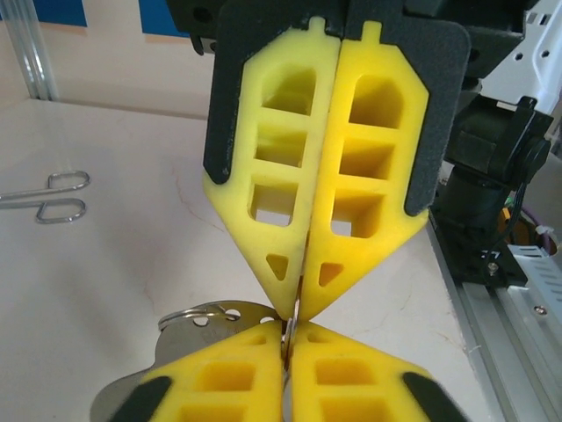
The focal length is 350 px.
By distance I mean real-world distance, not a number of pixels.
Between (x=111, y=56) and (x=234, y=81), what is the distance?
73.8 centimetres

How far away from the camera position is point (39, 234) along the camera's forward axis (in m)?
0.339

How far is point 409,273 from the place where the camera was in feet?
1.093

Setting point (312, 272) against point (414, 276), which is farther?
point (414, 276)

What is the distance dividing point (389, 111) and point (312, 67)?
20 mm

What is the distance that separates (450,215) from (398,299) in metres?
0.133

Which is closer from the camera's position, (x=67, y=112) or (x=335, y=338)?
(x=335, y=338)

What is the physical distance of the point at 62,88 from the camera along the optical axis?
724mm

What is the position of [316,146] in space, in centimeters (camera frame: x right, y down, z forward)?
(0.8, -1.4, 7.5)

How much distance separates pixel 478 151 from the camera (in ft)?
1.064

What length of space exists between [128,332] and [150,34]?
0.589 m

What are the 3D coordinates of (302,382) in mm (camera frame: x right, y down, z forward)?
(4, 31, 62)

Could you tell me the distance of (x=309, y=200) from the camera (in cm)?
7.6

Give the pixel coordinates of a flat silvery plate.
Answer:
[216,318]

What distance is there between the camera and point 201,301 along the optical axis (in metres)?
0.284

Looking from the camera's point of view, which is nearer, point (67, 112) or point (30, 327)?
point (30, 327)

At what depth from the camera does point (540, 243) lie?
1.290 ft

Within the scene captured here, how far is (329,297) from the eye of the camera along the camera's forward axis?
0.079 metres
